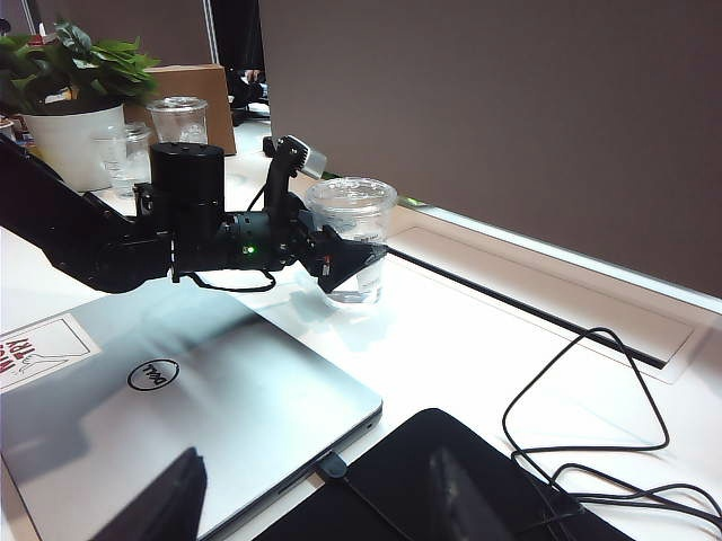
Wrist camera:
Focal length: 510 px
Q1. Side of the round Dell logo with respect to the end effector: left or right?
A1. left

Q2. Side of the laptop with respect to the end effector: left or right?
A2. left

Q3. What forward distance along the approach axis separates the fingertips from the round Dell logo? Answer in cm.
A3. 25.3

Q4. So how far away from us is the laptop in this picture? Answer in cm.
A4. 43.4

